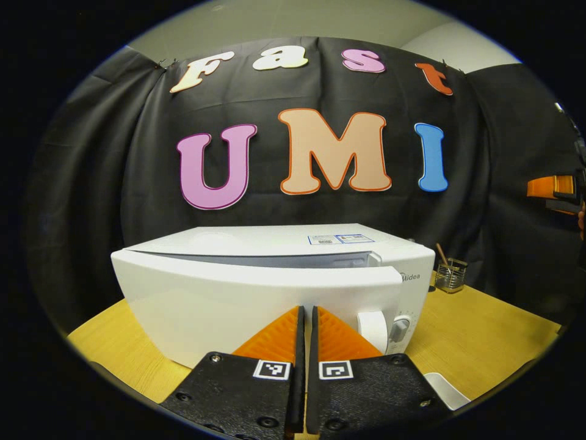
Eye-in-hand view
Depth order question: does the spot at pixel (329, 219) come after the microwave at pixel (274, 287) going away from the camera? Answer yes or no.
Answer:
yes
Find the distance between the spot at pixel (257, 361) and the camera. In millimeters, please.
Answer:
Around 64 mm.
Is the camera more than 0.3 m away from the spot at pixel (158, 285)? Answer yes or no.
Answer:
no
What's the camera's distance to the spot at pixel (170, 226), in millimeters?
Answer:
The depth is 576 mm.
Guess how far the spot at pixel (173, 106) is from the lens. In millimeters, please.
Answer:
That's 540 mm.
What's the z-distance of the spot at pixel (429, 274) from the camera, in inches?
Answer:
Around 6.4 in.
